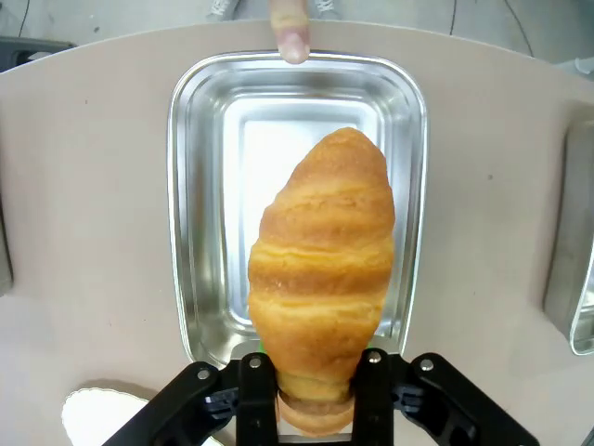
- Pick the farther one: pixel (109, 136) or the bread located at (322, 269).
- Pixel (109, 136).
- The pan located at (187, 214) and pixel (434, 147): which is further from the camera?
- Pixel (434, 147).
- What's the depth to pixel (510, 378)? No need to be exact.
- 246 millimeters.
